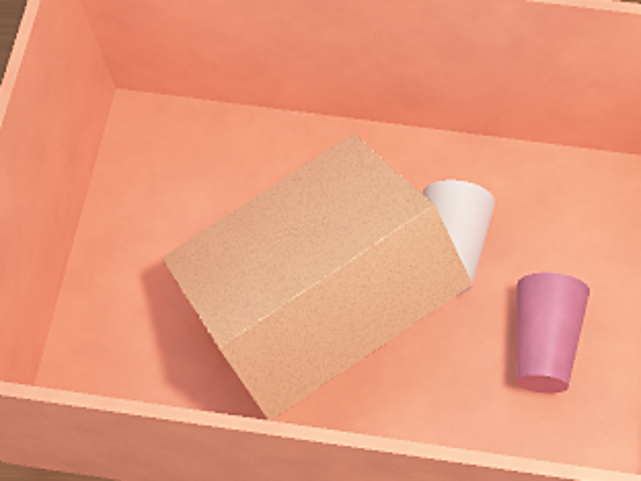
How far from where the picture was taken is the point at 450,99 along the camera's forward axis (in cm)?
114.7

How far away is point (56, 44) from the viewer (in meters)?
1.071

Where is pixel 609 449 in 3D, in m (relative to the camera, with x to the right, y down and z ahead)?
(0.254, 0.183, 1.049)

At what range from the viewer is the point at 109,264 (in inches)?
45.64

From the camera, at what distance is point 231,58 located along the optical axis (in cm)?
115.5

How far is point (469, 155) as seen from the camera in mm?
1185

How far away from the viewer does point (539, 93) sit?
1.111m

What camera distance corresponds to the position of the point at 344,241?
976mm

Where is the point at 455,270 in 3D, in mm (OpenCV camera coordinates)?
(111, 25, 998)

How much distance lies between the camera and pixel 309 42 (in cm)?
110.7

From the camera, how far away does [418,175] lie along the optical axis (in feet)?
3.867
